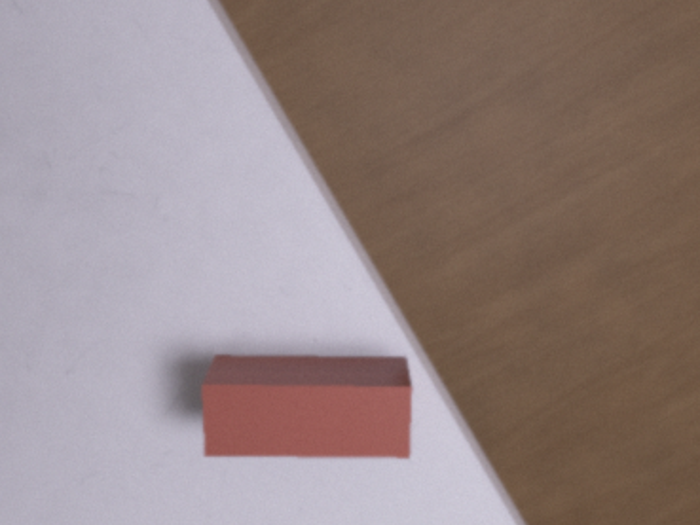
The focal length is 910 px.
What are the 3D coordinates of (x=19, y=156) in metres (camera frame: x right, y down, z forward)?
(-0.094, -0.030, 0.262)

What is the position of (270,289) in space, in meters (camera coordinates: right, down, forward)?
(-0.024, 0.008, 0.272)

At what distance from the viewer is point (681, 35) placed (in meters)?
1.026

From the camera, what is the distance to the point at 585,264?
3.570 feet

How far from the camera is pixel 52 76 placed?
257mm

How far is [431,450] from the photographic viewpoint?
0.931 ft

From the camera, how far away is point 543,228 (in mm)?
1078

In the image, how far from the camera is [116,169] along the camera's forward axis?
0.263 meters

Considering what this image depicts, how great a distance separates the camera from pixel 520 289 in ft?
3.593

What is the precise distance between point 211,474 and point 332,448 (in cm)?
5.0

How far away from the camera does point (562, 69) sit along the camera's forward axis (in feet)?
3.395
